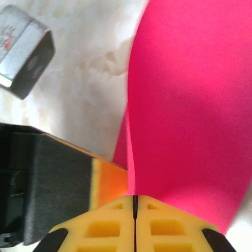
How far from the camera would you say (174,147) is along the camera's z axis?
0.411ft

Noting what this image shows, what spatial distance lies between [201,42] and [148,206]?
9.5 centimetres

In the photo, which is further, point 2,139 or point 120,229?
point 2,139

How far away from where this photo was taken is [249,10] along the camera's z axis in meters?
0.100

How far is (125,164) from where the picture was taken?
15.6 cm

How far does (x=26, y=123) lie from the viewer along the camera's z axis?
0.270 meters

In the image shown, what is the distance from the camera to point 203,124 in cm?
11.5

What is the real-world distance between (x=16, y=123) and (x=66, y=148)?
214 mm

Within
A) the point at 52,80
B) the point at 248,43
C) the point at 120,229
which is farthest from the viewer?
the point at 52,80

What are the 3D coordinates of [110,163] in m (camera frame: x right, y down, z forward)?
(-0.010, 0.023, 0.129)

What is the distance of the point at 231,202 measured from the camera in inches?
4.17

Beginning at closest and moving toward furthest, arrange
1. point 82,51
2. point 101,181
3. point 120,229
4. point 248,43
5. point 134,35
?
point 120,229, point 248,43, point 101,181, point 134,35, point 82,51

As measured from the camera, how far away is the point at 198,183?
11.7 cm

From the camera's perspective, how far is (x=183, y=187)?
121 millimetres

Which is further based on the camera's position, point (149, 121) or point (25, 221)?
point (149, 121)

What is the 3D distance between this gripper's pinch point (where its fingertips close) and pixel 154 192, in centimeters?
4.1

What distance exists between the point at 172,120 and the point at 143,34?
0.211 feet

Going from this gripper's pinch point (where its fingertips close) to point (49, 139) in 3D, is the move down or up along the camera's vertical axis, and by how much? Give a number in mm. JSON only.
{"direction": "up", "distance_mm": 29}

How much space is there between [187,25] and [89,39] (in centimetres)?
9.3

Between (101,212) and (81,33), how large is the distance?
169 mm

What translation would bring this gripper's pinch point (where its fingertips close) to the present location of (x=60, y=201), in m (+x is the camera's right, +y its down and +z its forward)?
(-0.040, 0.005, 0.020)

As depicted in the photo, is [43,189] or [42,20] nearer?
[43,189]

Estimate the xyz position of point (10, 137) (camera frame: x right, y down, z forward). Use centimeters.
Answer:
(-6.4, 0.7, 11.6)

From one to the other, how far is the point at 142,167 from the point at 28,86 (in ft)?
0.293

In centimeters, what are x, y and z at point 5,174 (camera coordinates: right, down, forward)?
(-6.3, 2.5, 11.0)

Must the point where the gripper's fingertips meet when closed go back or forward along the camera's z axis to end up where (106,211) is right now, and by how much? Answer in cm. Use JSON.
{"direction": "back", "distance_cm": 1.9}

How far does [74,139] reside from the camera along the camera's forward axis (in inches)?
7.83
